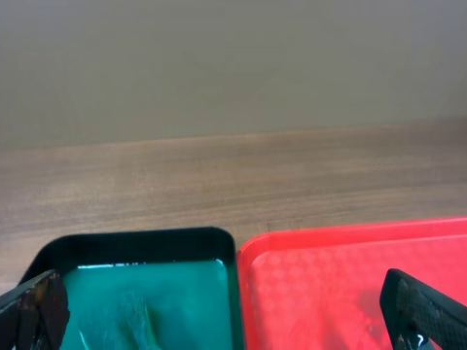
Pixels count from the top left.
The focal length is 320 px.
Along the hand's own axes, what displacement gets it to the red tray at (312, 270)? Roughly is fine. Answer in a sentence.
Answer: In the end effector's own frame, reaching the red tray at (312, 270) takes a move of 0.09 metres right, 0.15 metres down and 0.17 metres forward.
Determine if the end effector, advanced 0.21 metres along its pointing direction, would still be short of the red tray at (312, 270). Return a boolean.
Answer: false
